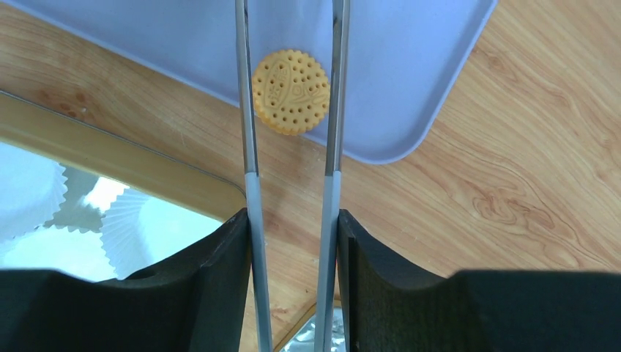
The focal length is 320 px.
Depth estimate for the spot at (58, 265), please. (Unit: centimeters)
18.4

Distance between the spot at (294, 334) and the spot at (519, 313) please
(Unit: centimeters)
24.5

Is the spot at (420, 171) less than 40 cm from the camera?
yes

Quick one: the spot at (365, 158) or the spot at (78, 284), which is farther out from the camera?
spot at (365, 158)

